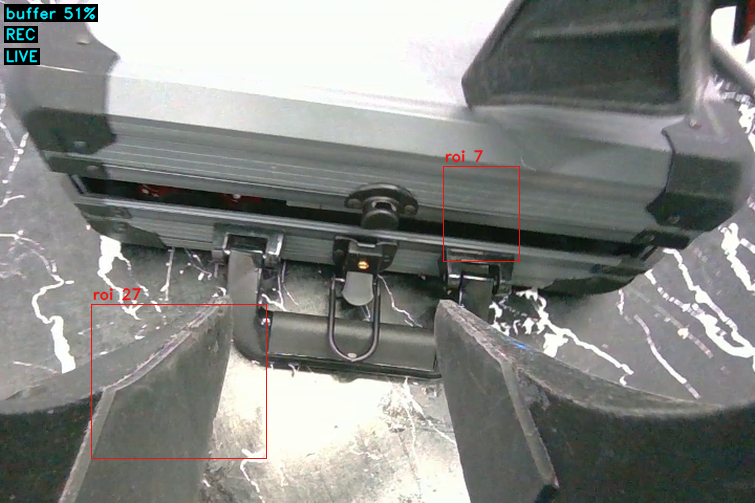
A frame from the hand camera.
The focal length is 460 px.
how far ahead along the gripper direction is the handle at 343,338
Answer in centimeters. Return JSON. {"result_cm": 3.6}
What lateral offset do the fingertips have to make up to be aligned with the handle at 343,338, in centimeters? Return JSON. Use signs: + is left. {"left_cm": -0.5}
